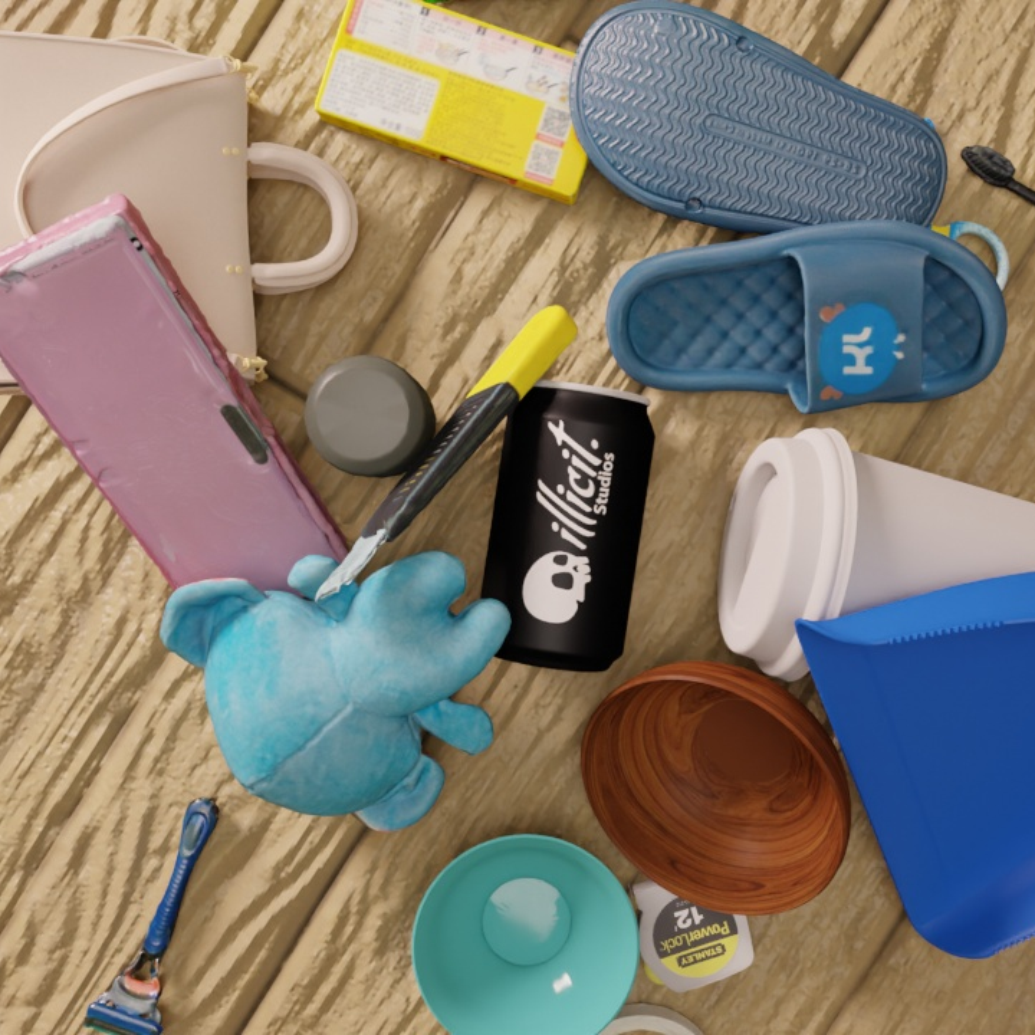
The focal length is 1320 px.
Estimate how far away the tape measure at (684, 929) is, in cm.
74.2
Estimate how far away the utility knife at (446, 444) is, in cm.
65.4
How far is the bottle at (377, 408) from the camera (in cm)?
68.6
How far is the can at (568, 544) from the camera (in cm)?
70.4
